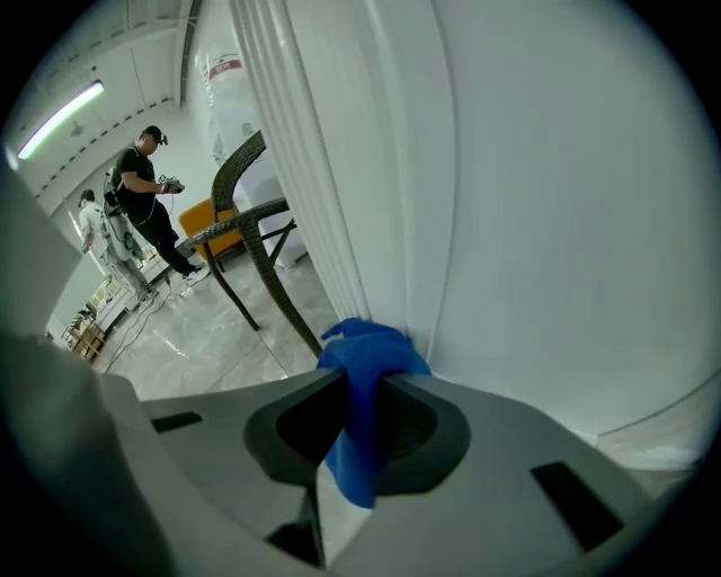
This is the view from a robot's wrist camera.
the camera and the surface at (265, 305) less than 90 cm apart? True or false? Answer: True
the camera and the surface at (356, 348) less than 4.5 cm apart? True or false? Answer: False
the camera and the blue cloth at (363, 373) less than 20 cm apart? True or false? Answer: True
